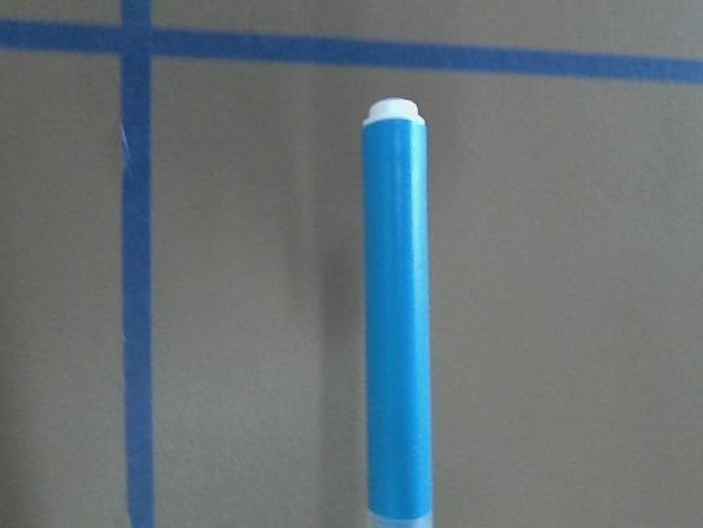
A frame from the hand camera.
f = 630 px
what depth is the blue pen at [399, 327] at
[cm] Use a full sentence. Answer: Measured from the camera, the blue pen at [399, 327] is 14.6 cm away.
Is pixel [621, 475] less than 20 cm out from the lens? True or false? Answer: false
Along the viewing direction, how far away is pixel [133, 506], in cm? Use a full sentence. Answer: Pixel [133, 506] sits 24.5 cm from the camera.
